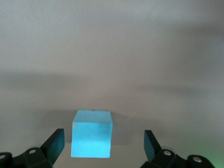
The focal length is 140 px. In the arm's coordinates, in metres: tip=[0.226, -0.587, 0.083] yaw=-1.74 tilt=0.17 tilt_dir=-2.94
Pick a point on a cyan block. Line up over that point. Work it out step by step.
Cyan block: at (92, 134)
Spot straight below the gripper: (104, 106)
Error right in the picture ≈ -0.019 m
Error up in the picture ≈ -0.021 m
Picture right, in the arm's axes = (cos(yaw), sin(yaw)) = (cos(-1.74), sin(-1.74)) = (-0.168, -0.986)
Picture up, in the arm's axes = (-sin(yaw), cos(yaw)) = (0.986, -0.168)
Move = error right * picture right + error up * picture up = -0.019 * (-0.168, -0.986) + (-0.021) * (0.986, -0.168) = (-0.018, 0.022) m
Goal = tip + move = (0.226, -0.587) + (-0.018, 0.022) = (0.208, -0.565) m
Distance to move = sqrt((-0.018)^2 + 0.022^2) = 0.028 m
Already lined up (within 0.02 m)? 0.028 >= 0.02, so no
